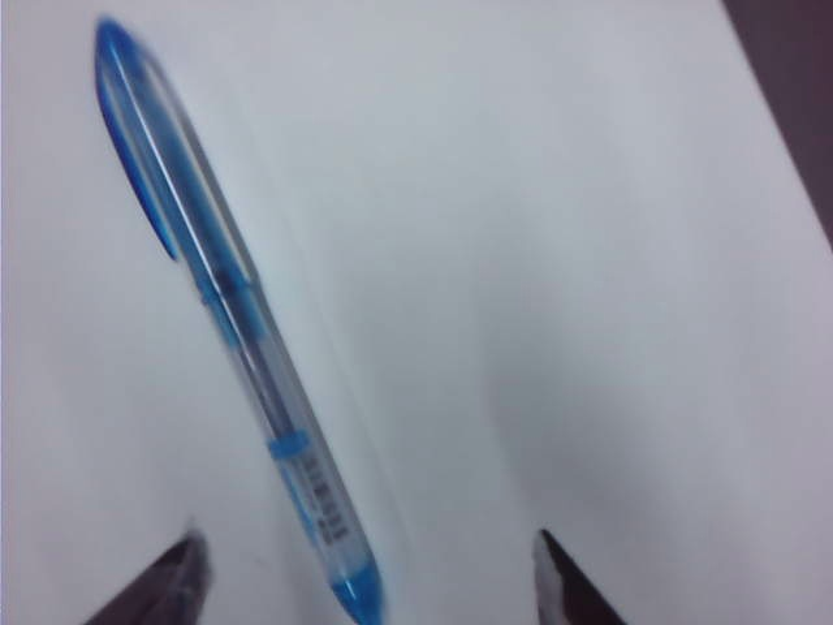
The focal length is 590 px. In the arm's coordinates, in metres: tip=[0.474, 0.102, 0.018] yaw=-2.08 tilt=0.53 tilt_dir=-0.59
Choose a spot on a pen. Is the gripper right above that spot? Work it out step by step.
Pen: at (158, 146)
Spot straight below the gripper: (381, 453)
Offset right in the picture ≈ -0.054 m
Offset up in the picture ≈ 0.074 m
Picture right, in the arm's axes = (cos(yaw), sin(yaw)) = (cos(-2.08), sin(-2.08)) = (-0.487, -0.873)
Picture up, in the arm's axes = (-sin(yaw), cos(yaw)) = (0.873, -0.487)
Move = offset right × picture right + offset up × picture up = -0.054 × (-0.487, -0.873) + 0.074 × (0.873, -0.487) = (0.091, 0.011) m
New position = tip + move = (0.474, 0.102) + (0.091, 0.011) = (0.565, 0.113) m
Length of the move = √(0.091² + 0.011²) = 0.092 m
Lined up (within 0.02 m)? 0.092 ≥ 0.02, so no
